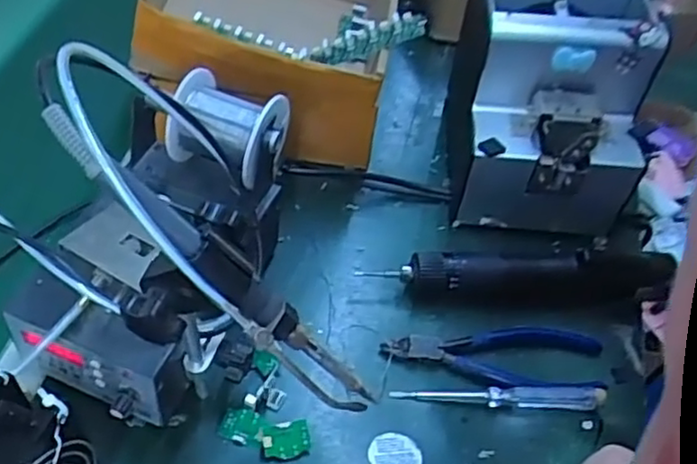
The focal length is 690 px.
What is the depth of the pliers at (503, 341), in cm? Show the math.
Opposite edges: (379, 352), (601, 352)
Actual span across the line of sight ≈ 15.9 cm
Span in the image = 601 - 379 = 222 px
Depth = focal length · actual span / span in the image = 690 · 15.9 / 222 = 49.4 cm
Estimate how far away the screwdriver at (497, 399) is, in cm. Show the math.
Opposite edges: (389, 392), (606, 400)
Actual span across the line of sight ≈ 14.7 cm
Span in the image = √((606 - 389)² + (400 - 392)²) = 217 px
Depth = focal length · actual span / span in the image = 690 · 14.7 / 217 = 46.7 cm
